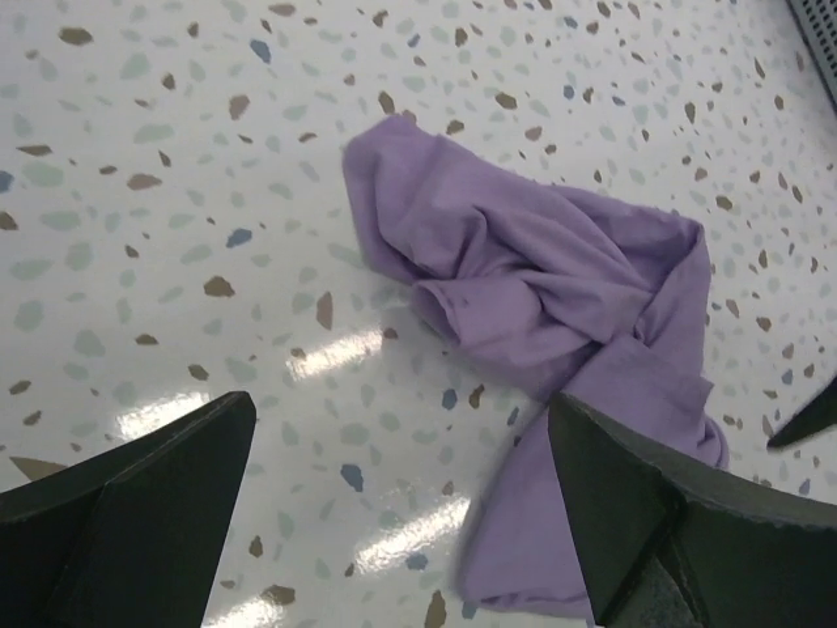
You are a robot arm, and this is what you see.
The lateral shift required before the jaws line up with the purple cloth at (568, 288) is 11.7 cm to the right.
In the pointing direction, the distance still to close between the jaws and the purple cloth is 19.4 cm.
